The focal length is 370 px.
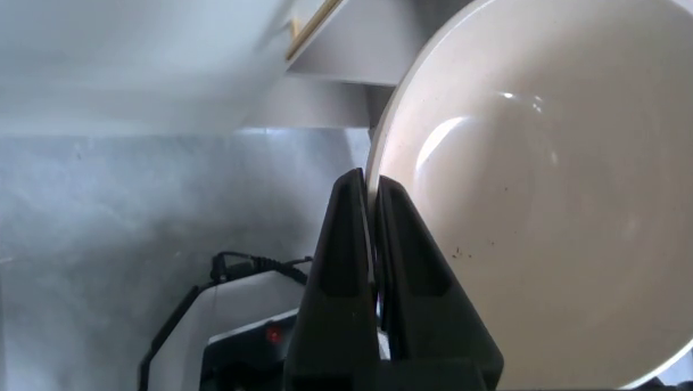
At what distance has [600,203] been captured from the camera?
0.156 m

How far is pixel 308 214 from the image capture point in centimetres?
101.5

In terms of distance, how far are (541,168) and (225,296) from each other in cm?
60.9

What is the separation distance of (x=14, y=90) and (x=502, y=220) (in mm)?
517

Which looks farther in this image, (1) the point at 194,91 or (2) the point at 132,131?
(2) the point at 132,131

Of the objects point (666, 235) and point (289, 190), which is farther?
point (289, 190)

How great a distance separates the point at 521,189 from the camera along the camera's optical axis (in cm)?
16.6

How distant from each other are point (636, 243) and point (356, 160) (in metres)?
0.967

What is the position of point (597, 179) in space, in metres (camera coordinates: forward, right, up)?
(0.156, 0.106, 0.007)

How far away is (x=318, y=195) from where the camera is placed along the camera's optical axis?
3.392 feet

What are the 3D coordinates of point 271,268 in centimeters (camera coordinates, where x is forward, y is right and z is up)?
(73.7, -15.3, -14.6)

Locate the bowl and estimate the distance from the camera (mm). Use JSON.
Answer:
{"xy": [547, 187], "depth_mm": 164}

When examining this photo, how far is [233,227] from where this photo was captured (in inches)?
35.73

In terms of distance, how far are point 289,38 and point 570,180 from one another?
1.082 ft

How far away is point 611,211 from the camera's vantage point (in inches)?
6.04

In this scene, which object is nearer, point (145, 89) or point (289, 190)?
point (145, 89)

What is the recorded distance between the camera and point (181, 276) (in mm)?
839

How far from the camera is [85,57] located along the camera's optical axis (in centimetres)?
36.4
